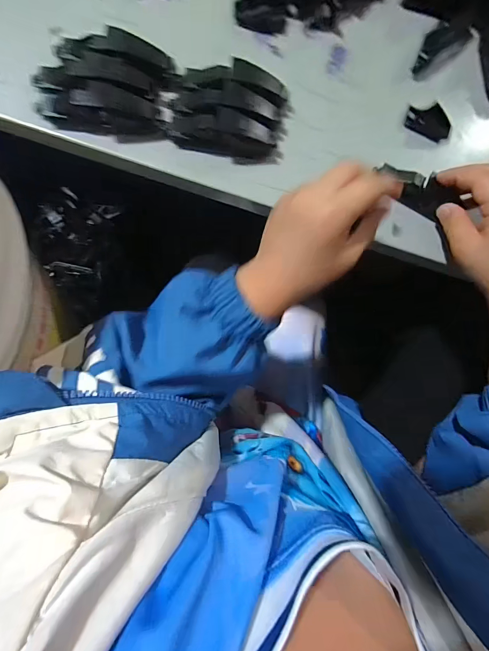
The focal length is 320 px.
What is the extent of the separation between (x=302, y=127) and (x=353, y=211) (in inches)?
4.96

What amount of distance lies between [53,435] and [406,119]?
33.9cm

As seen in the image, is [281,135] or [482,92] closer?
[281,135]

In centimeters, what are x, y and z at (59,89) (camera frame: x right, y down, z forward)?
(-12.1, -15.5, 21.2)

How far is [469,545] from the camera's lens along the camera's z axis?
6.12 inches

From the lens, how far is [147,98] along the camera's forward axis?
0.22 metres

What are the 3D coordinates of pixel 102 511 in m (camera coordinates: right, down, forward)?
(-0.056, 0.074, 0.129)

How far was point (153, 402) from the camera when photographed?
0.19 metres

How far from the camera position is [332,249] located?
181 millimetres

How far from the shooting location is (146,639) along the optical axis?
99 millimetres

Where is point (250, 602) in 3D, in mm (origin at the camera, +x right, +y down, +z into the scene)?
(2, 102, 119)

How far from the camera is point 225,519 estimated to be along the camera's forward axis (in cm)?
14.2

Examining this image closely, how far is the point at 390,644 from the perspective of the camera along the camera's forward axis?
124 millimetres

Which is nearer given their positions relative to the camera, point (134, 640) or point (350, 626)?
point (134, 640)

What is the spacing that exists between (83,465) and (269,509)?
8.7 centimetres

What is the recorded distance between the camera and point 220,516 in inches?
5.60

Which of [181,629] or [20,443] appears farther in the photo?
[20,443]

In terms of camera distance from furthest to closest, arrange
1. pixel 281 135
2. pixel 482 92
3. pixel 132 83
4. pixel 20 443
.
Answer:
pixel 482 92 → pixel 281 135 → pixel 132 83 → pixel 20 443

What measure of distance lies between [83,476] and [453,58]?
42.1 cm

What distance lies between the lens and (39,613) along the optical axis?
92 millimetres

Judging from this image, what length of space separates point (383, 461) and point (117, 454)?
0.16 metres

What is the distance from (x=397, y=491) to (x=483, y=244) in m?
0.17

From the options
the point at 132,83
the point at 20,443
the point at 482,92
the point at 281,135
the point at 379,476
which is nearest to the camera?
the point at 20,443
